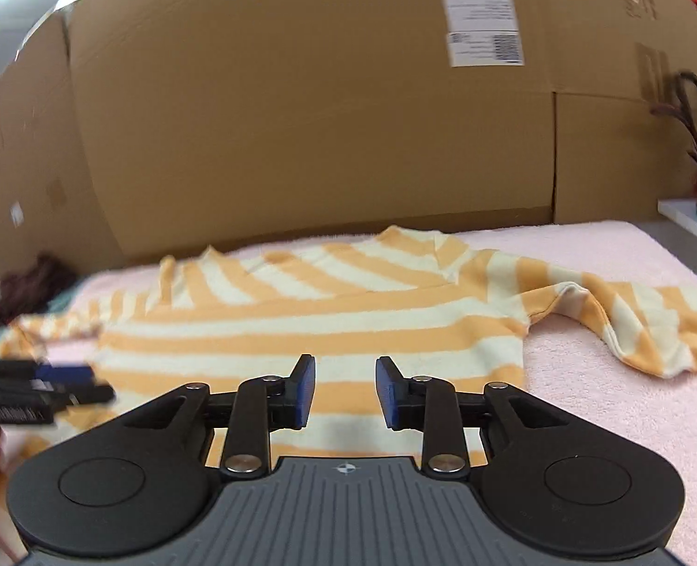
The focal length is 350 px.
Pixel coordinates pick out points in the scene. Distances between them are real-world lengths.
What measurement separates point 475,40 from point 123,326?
1.537ft

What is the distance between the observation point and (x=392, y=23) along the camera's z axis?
0.273 metres

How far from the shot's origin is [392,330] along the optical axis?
8.57 inches

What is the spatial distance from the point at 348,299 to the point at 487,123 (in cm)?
23.6

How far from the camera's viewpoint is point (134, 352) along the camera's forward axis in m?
0.260

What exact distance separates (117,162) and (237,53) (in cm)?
25.1

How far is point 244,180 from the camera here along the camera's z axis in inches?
15.51

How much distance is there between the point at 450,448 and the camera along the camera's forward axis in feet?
0.204

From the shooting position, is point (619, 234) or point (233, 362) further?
point (619, 234)

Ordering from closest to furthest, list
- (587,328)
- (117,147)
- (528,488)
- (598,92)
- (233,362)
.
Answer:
1. (528,488)
2. (587,328)
3. (233,362)
4. (598,92)
5. (117,147)

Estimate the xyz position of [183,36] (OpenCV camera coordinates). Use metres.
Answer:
(-0.200, -0.297, 0.302)

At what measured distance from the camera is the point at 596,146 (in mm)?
299

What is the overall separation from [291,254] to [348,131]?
0.479ft

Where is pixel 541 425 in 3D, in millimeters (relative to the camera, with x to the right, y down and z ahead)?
(47, 35, 70)

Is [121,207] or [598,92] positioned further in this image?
[121,207]

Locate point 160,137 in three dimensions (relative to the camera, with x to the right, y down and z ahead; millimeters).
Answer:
(-248, -191, 377)

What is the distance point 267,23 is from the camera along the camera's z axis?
288 mm

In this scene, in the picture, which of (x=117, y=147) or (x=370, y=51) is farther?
(x=117, y=147)

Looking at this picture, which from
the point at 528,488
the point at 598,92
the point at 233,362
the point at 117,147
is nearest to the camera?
the point at 528,488

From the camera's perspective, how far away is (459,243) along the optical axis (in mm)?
304

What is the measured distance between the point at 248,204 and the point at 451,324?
30.4 cm

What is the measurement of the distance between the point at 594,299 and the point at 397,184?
0.824 ft

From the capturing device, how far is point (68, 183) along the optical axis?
465mm
